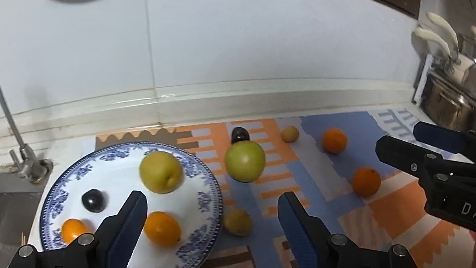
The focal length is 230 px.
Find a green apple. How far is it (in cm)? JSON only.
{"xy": [245, 161], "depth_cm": 25.2}
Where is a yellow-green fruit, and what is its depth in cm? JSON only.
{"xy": [160, 172], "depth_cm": 23.1}
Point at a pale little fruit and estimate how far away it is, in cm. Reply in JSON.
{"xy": [289, 134], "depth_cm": 32.7}
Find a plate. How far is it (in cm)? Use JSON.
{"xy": [204, 202], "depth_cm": 23.7}
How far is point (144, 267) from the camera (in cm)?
17.6
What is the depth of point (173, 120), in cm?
37.7
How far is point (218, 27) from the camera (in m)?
0.313
